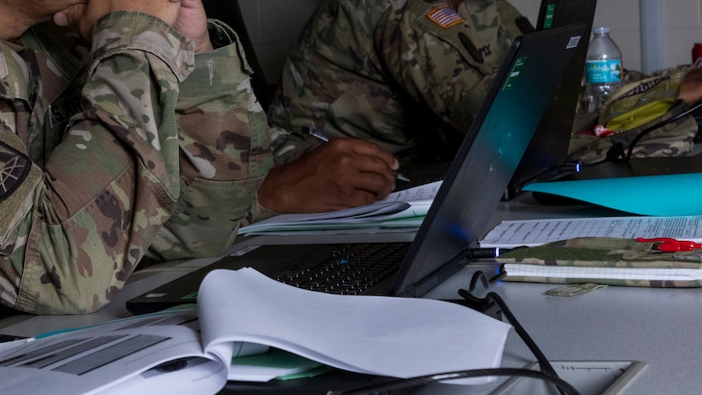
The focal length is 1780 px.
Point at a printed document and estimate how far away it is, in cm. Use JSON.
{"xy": [234, 336], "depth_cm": 111.4}
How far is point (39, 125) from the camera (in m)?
1.747
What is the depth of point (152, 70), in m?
1.550
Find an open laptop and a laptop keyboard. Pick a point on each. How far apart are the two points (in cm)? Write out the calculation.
Open laptop: pixel (450, 201), depth ≈ 131.5 cm
Laptop keyboard: pixel (350, 268), depth ≈ 144.0 cm
Offset across the image ≈ 9.3 cm
Depth offset = 144.0 - 131.5 = 12.5 cm
Straight-line distance = √(offset across the image² + depth offset²) = √(9.3² + 12.5²) = 15.6 cm
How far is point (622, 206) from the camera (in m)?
1.652
